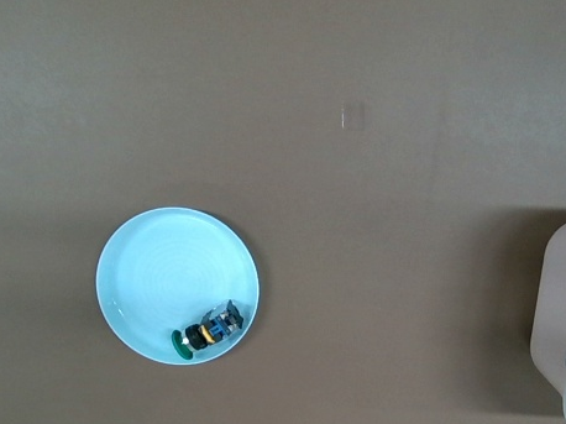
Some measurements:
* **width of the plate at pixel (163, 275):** 18.7 centimetres.
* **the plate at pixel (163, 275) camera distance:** 56.3 centimetres.
